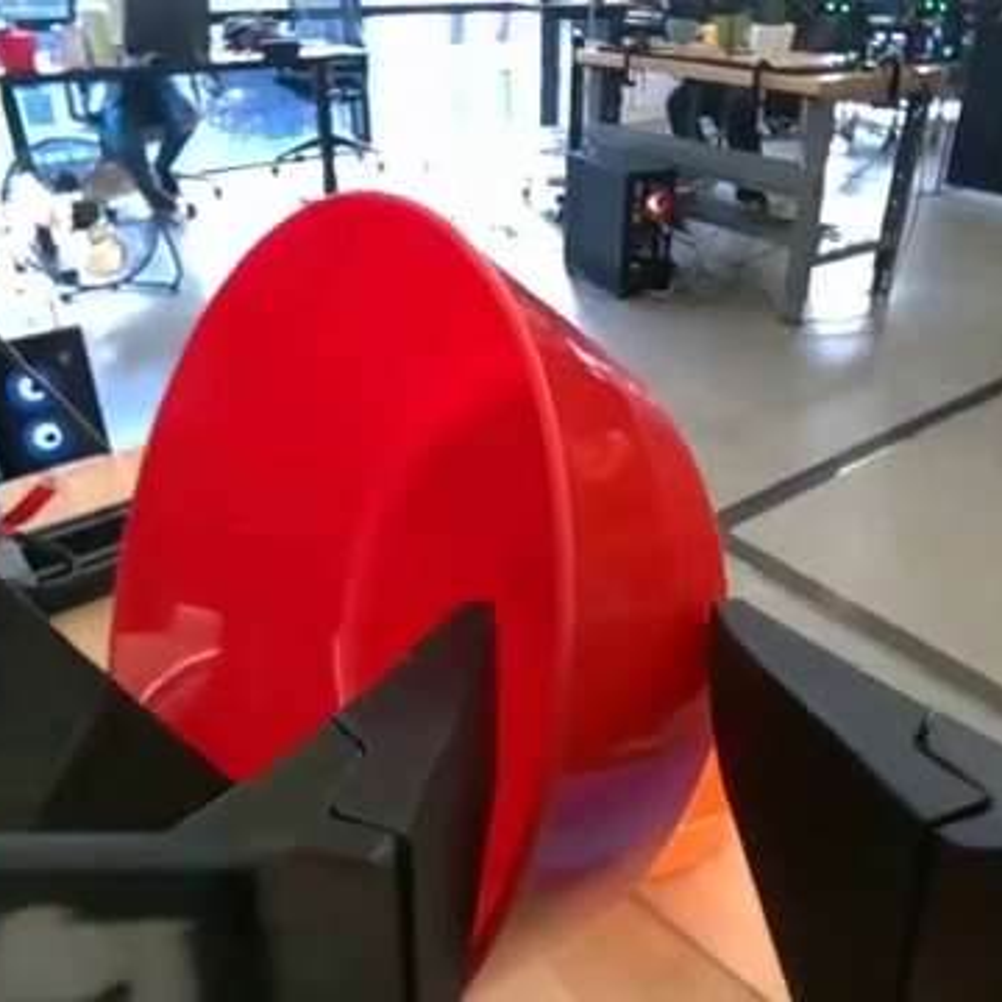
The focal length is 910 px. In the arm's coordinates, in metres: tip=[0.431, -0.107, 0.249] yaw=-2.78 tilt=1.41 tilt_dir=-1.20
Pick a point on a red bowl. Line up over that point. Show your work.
Red bowl: pixel (413, 457)
Spot straight below the gripper: (625, 650)
Offset right in the picture ≈ -0.038 m
Offset up in the picture ≈ 0.082 m
Picture right, in the arm's axes = (cos(yaw), sin(yaw)) = (cos(-2.78), sin(-2.78)) = (-0.935, -0.354)
Picture up, in the arm's axes = (-sin(yaw), cos(yaw)) = (0.354, -0.935)
Move = offset right * picture right + offset up * picture up = -0.038 * (-0.935, -0.354) + 0.082 * (0.354, -0.935) = (0.065, -0.063) m
Target = tip + move = (0.431, -0.107) + (0.065, -0.063) = (0.496, -0.170) m
Distance to move = sqrt(0.065^2 + (-0.063)^2) = 0.091 m
Lined up before moving (within 0.02 m)? 0.091 >= 0.02, so no
